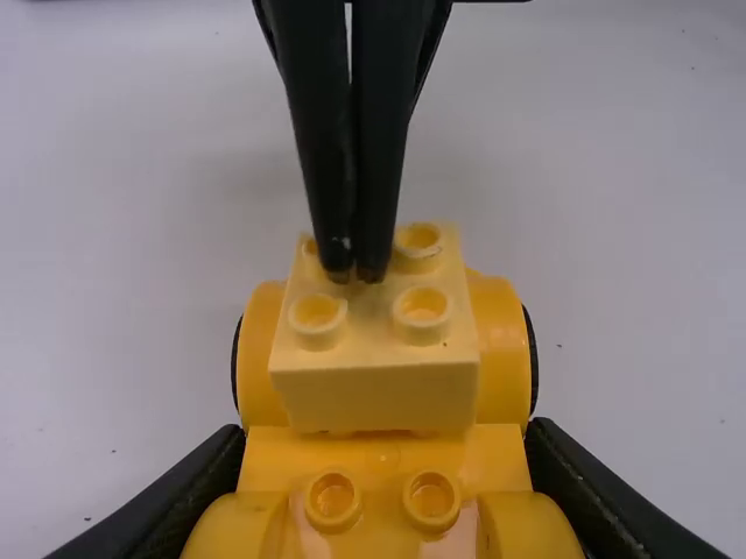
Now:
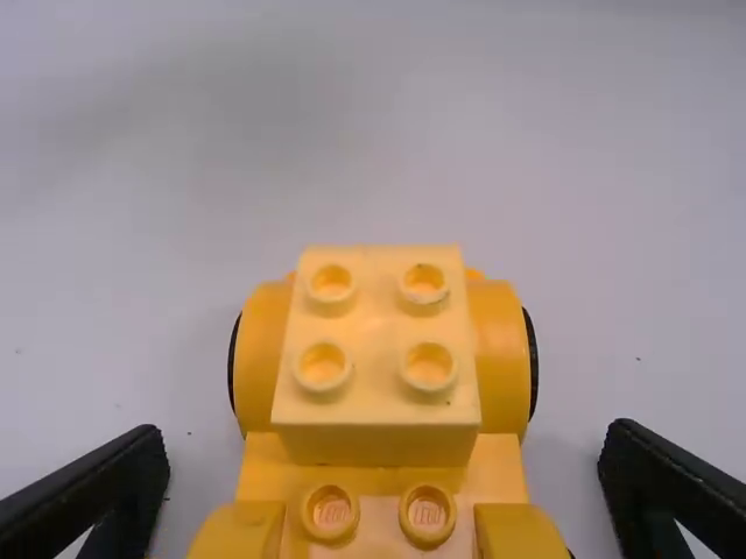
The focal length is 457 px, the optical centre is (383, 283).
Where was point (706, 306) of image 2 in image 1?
[626, 286]
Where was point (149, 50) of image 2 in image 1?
[89, 72]
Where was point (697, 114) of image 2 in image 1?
[621, 106]
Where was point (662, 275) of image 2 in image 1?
[585, 259]
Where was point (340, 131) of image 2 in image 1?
[277, 140]
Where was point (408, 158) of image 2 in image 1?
hidden
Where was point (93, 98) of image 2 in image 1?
[30, 122]
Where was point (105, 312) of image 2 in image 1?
[34, 332]
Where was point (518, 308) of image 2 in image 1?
moved
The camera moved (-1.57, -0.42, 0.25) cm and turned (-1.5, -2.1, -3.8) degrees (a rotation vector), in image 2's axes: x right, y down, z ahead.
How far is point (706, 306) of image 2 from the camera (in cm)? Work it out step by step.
Match in image 1: (626, 286)
Lens distortion: small
With the camera's turn undone = (626, 286) rotated by (1.5, 2.1, 3.8) degrees = (647, 291)
Parallax in x = 647 - 706 = -59 px
Pixels from centre = 647 - 383 = 264 px
Depth = (focal length * move right - pixels from centre * move ahead) / parallax = (457 * (-1.57) - 264 * 0.25) / (-59) = (-717.49 - 66) / (-59) = -783.49 / (-59) = 13.3 cm
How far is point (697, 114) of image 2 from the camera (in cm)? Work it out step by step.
Match in image 1: (621, 106)
Lens distortion: small
With the camera's turn undone = (621, 106) rotated by (1.5, 2.1, 3.8) degrees = (657, 106)
Parallax in x = 657 - 697 = -40 px
Pixels from centre = 657 - 383 = 274 px
Depth = (focal length * move right - pixels from centre * move ahead) / parallax = (457 * (-1.57) - 274 * 0.25) / (-40) = (-717.49 - 68.5) / (-40) = -785.99 / (-40) = 19.6 cm
